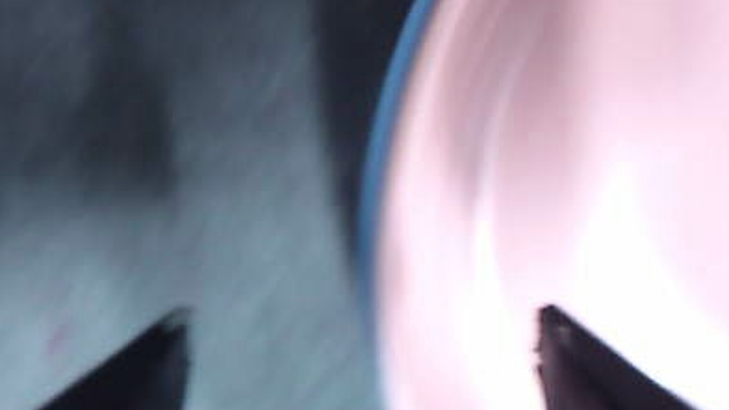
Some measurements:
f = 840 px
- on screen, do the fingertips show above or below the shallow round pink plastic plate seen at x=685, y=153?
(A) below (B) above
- (A) below
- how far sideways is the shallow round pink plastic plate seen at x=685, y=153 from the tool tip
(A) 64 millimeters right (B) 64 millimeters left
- (A) 64 millimeters right
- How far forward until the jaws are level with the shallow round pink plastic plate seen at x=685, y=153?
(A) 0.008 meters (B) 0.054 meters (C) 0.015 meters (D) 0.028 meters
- (B) 0.054 meters
